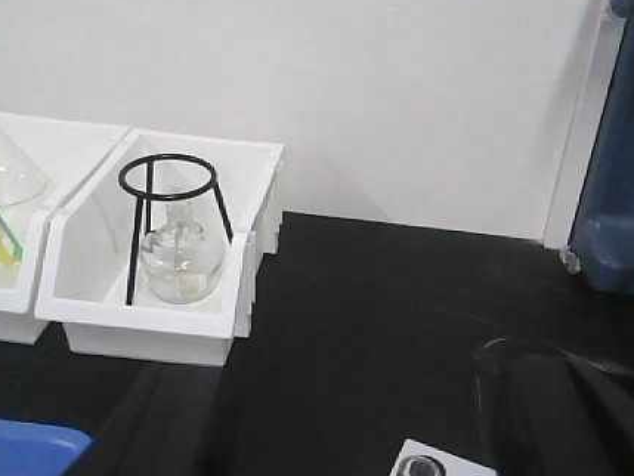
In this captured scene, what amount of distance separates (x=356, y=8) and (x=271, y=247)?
0.834ft

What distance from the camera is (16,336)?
62.9cm

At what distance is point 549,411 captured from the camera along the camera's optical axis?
9.4 cm

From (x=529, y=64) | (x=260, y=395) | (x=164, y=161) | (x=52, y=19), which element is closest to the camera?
(x=260, y=395)

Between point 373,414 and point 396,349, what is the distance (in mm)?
81

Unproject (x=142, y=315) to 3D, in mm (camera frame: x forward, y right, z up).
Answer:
(574, -133, -59)

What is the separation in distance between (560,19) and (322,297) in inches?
13.80

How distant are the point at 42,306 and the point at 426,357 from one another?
1.031 feet

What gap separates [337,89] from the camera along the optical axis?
2.472 ft

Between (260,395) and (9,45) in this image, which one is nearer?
(260,395)

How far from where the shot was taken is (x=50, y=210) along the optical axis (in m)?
0.60

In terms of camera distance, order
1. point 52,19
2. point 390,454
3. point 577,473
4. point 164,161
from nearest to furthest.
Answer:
point 577,473, point 390,454, point 164,161, point 52,19

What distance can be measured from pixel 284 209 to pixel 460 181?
20.2 cm

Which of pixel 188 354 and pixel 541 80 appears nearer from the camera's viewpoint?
pixel 188 354

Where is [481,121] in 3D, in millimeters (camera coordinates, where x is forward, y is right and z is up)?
(749, 170, 121)

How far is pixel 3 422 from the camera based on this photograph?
20.43 inches

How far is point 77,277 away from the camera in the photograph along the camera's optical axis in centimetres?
61.5

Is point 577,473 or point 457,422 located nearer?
point 577,473

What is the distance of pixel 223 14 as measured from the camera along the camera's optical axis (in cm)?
72.9

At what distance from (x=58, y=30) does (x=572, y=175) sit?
551 mm

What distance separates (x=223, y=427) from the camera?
10.0 centimetres

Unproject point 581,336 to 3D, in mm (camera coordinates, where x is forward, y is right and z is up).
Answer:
(669, 245, -91)

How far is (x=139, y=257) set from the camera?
0.64 m
